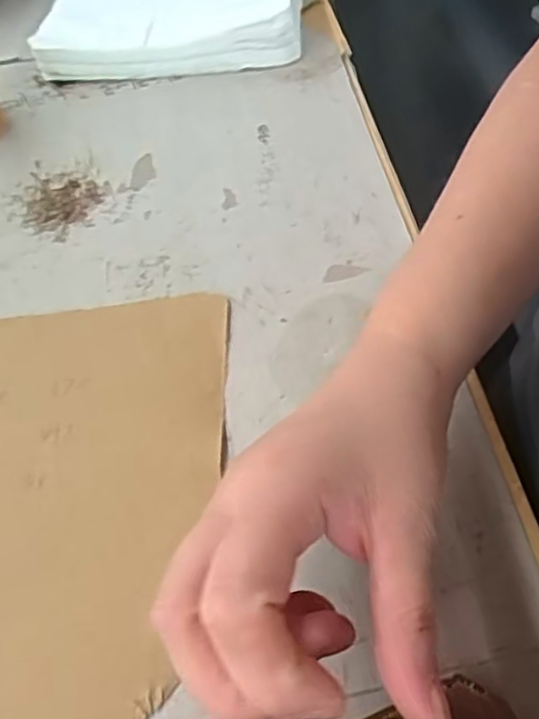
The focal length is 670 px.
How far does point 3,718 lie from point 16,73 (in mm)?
486

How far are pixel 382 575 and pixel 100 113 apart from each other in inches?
17.11

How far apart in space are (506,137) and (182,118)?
28.0cm

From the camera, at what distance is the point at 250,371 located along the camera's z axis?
34.8 centimetres

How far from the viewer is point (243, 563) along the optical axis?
7.12 inches

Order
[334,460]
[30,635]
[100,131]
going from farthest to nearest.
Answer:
[100,131] > [30,635] > [334,460]

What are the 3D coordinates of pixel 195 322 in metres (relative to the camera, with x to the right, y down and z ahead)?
(-0.039, -0.021, 0.372)

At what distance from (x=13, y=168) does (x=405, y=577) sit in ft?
1.330

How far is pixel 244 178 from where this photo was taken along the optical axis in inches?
17.41

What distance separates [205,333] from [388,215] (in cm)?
13.6

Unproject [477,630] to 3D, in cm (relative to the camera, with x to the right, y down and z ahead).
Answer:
(8.1, 10.5, 26.1)

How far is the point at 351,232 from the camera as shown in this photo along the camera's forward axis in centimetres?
39.9

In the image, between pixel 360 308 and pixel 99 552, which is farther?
pixel 360 308

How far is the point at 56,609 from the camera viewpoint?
292mm

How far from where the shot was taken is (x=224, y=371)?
13.80 inches

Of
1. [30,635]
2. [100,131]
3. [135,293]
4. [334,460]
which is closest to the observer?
[334,460]

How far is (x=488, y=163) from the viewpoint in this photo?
11.26 inches

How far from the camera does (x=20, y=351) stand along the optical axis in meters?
0.375

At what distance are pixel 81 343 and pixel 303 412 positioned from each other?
191 mm

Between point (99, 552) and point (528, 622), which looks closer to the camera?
point (528, 622)

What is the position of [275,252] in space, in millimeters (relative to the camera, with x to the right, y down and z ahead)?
(4, -64, 399)

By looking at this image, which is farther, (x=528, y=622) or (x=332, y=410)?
(x=528, y=622)

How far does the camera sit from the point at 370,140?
17.84 inches
